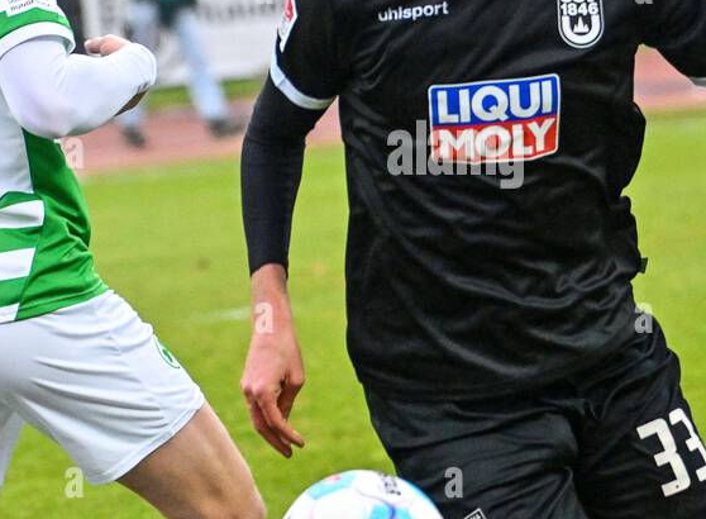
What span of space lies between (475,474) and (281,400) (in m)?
0.43

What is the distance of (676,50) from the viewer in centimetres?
439

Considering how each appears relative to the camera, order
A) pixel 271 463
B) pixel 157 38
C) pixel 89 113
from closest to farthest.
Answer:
pixel 89 113 → pixel 271 463 → pixel 157 38

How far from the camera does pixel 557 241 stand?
441 centimetres

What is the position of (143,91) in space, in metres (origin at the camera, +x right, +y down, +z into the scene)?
(-0.42, -0.34, 4.48)

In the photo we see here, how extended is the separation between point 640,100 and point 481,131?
14628 mm

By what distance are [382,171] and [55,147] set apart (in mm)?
690

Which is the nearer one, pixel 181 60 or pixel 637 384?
pixel 637 384

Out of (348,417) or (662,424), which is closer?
(662,424)

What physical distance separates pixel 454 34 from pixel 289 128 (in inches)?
17.1

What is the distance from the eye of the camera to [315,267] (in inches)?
511

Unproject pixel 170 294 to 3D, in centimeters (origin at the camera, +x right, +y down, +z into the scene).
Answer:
(-101, 19, 1244)

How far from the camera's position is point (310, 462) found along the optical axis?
854 centimetres

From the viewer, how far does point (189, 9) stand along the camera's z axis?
19.4 meters

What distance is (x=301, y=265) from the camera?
42.9 feet

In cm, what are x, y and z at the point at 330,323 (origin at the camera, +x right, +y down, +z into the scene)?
(-11, 32, 1137)

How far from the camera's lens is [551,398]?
4368 millimetres

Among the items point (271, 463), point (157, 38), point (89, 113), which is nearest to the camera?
point (89, 113)

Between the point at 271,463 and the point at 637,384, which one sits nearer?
the point at 637,384

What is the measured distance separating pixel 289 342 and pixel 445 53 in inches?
25.5

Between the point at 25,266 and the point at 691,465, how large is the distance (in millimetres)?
1391

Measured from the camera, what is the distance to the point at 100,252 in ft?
46.4

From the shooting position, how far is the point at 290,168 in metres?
4.63
